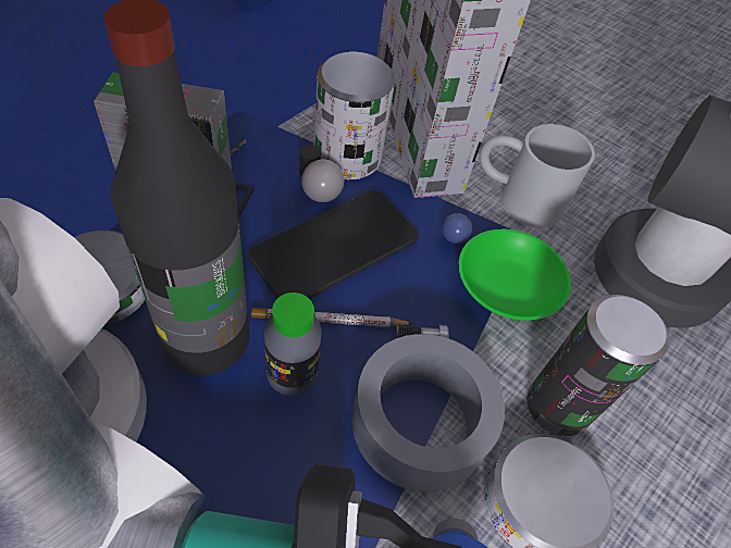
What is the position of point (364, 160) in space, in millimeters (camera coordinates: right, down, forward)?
(-1, -116, 624)

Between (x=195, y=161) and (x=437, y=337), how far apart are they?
244 millimetres

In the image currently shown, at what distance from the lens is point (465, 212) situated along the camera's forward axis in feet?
2.090

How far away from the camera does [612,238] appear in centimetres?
59.1

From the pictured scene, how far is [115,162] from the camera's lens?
0.478 m

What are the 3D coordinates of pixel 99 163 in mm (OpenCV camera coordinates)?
(-784, -326, 1748)

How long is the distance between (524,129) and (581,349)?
374 millimetres

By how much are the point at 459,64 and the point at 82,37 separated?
79.42 inches

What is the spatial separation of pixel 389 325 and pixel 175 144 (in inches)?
10.81

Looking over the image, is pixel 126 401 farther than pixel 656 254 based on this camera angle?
No

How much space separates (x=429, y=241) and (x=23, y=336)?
0.402 meters

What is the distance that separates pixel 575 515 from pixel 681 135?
1.068 feet

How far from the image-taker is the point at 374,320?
0.539m

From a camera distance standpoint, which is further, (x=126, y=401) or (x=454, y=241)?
(x=454, y=241)

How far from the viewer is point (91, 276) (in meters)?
0.351

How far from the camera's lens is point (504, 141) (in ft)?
1.995

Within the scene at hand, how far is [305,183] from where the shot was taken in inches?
23.64

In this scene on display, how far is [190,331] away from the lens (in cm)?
44.0

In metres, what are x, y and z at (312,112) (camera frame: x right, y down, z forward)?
(-0.062, -0.188, 0.707)

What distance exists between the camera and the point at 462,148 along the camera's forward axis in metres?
0.596
